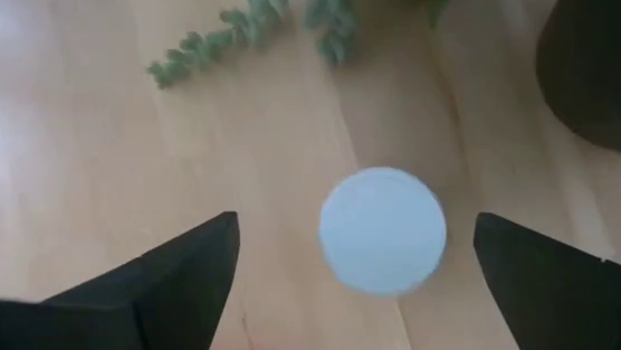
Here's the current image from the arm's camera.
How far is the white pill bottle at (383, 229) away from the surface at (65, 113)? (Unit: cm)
The distance is about 18.4 centimeters.
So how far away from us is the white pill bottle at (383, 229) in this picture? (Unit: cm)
The depth is 8.8 centimeters.
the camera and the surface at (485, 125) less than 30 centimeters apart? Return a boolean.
true
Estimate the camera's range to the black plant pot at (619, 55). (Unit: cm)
The depth is 10.3 centimeters.
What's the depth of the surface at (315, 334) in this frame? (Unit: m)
About 0.158 meters from the camera.
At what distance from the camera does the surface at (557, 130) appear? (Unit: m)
Looks like 0.147 meters.
